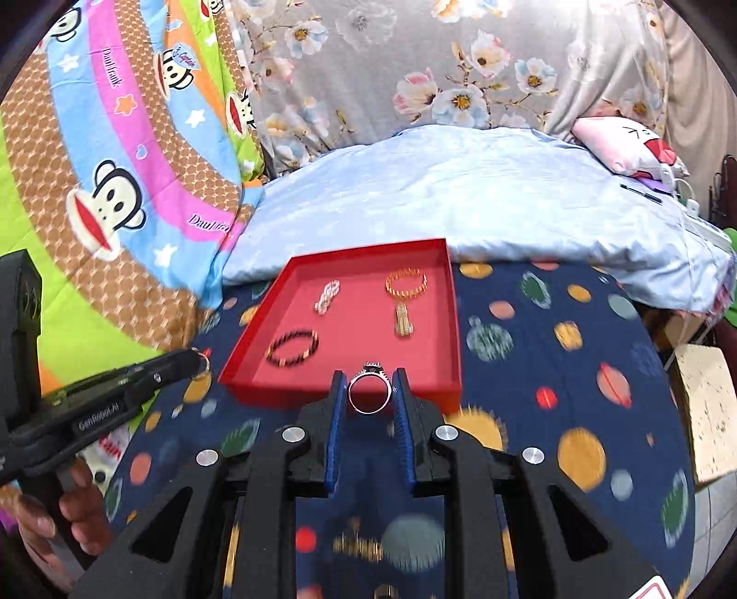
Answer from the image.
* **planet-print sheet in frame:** Y
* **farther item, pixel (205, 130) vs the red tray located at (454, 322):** pixel (205, 130)
